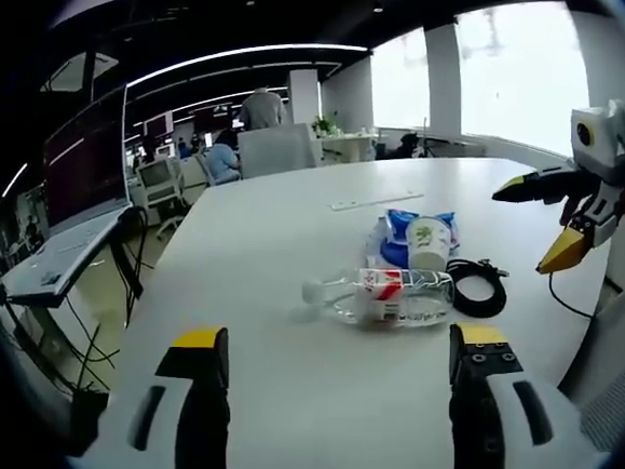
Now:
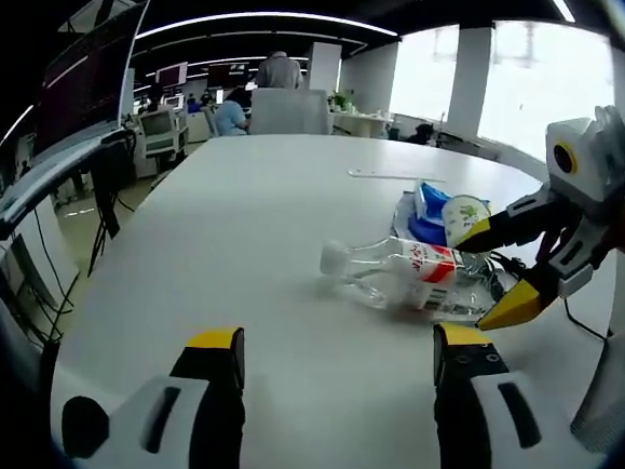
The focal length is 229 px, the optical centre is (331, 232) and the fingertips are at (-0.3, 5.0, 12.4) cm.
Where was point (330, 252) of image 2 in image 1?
[308, 287]
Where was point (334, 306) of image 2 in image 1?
[316, 327]
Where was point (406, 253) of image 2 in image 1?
[361, 281]
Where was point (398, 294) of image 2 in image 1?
[361, 312]
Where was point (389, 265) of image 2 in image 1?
[354, 290]
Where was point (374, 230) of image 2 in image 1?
[348, 260]
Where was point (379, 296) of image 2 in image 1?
[350, 315]
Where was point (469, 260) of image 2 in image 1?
[416, 278]
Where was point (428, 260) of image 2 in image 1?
[378, 284]
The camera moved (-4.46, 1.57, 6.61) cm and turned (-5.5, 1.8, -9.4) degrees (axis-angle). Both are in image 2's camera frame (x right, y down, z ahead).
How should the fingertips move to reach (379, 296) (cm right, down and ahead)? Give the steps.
Match in image 1: (350, 315)
Lens distortion: small
With the camera's turn undone = (350, 315) rotated by (5.5, -1.8, 9.4) degrees = (331, 292)
Disparity in x = 331 - 379 = -48 px
Pixels from centre = 331 - 331 = 0 px
Depth = (focal length * move right - pixels from centre * move ahead) / disparity = (229 * (-4.46) - 0 * 6.61) / (-48) = (-1021.34 - 0) / (-48) = -1021.34 / (-48) = 21.3 cm
Right of the camera: about 4.6 cm
Down from the camera: about 6.1 cm
Offset = (right, down, depth) - fingertips = (4.6, 6.1, 21.3) - (-0.3, 5.0, 12.4) = (4.9, 1.1, 8.9) cm
Between the fingers? no
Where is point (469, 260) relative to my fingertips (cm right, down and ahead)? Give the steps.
Match in image 1: (416, 278)
Lens distortion: too large to triangulate
Depth by eye: about 18.0 cm
Right of the camera: about 12.5 cm
Down from the camera: about 2.5 cm
Offset = (right, down, depth) - fingertips = (12.5, 2.5, 18.0) - (-0.3, 5.0, 12.4) = (12.8, -2.5, 5.6) cm
Between the fingers? no
